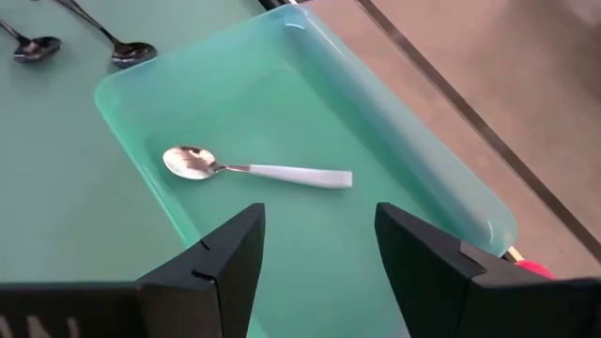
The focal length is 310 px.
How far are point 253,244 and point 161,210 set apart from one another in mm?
185

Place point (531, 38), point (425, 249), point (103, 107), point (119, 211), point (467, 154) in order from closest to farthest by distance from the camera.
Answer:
point (425, 249) < point (103, 107) < point (119, 211) < point (467, 154) < point (531, 38)

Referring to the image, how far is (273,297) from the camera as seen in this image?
0.748 feet

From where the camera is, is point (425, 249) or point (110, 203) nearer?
point (425, 249)

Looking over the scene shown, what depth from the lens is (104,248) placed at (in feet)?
0.736

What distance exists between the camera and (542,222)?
1.296 meters

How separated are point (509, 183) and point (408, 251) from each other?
1563 millimetres

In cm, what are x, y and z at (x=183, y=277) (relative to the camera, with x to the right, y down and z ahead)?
(-2.2, 2.0, 5.8)

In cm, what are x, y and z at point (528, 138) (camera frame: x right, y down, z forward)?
(111.5, -15.3, 148.3)

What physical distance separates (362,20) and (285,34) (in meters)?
1.598

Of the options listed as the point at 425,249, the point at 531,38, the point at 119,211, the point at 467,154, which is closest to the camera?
the point at 425,249

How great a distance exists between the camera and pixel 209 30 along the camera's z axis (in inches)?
12.84

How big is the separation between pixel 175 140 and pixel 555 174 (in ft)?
5.689

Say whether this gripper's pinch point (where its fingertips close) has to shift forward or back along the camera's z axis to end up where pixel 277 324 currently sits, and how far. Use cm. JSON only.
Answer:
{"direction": "forward", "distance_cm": 11.2}

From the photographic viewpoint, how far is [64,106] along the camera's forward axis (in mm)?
267

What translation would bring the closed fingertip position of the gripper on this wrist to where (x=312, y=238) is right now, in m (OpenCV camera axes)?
(0.000, 0.037, 0.141)

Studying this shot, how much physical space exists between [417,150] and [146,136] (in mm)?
231

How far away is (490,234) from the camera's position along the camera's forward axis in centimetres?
22.0

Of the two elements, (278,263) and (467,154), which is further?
(467,154)

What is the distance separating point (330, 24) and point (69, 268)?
1.671m

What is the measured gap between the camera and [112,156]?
25.5 centimetres

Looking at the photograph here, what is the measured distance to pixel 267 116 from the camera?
29.0 centimetres

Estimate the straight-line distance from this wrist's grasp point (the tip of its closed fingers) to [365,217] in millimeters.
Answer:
163

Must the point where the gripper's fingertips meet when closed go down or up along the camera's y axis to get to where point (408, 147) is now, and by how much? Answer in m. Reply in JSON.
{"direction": "up", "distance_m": 0.037}

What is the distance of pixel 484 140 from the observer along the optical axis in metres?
1.444

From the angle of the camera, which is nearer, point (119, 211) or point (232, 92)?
point (119, 211)

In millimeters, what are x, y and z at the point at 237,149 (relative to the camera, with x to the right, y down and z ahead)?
(-55, -18, 272)
